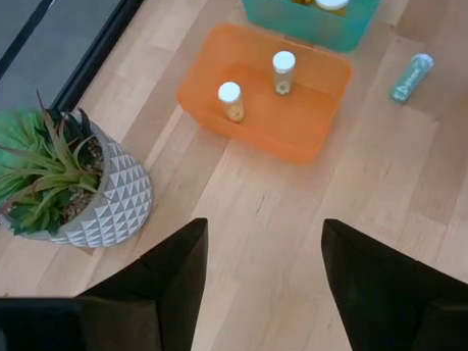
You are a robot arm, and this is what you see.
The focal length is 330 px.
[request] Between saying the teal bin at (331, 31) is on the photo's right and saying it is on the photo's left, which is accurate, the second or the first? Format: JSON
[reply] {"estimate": "the first"}
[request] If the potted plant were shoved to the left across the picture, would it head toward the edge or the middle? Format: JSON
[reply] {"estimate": "the edge"}
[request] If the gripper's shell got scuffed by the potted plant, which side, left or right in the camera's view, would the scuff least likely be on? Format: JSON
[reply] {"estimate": "right"}
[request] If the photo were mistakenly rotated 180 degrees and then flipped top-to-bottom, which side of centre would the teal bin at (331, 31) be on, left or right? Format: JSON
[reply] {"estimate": "left"}
